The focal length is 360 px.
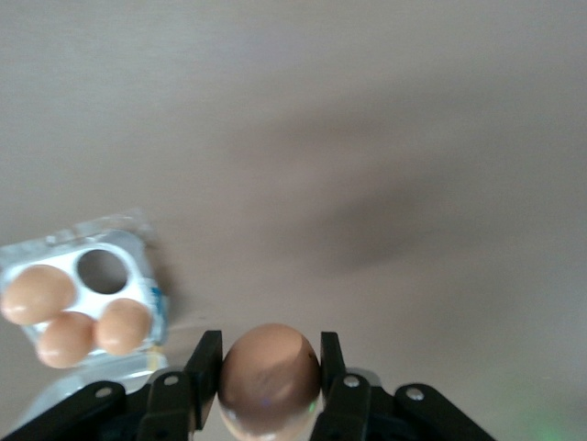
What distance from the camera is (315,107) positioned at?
10.74 inches

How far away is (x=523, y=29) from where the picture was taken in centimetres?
26.5

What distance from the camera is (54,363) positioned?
263 mm

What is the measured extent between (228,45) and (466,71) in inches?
7.13

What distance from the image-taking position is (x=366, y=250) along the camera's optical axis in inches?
12.62

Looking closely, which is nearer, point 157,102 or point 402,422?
point 402,422

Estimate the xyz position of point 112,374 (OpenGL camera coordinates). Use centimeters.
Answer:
(-16.5, -13.7, -31.6)

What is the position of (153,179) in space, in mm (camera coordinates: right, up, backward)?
(-113, 34, -282)

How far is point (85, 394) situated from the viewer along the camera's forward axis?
0.106 m

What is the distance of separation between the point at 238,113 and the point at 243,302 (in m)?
0.168

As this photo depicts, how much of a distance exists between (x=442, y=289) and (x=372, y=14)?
9.78 inches

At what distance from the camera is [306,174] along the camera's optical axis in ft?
0.955

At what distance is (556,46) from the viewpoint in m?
0.271

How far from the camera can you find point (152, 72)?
0.835 feet

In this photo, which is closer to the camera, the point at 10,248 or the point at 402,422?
the point at 402,422

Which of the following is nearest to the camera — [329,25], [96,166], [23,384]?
[329,25]

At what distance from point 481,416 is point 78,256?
1.493 ft
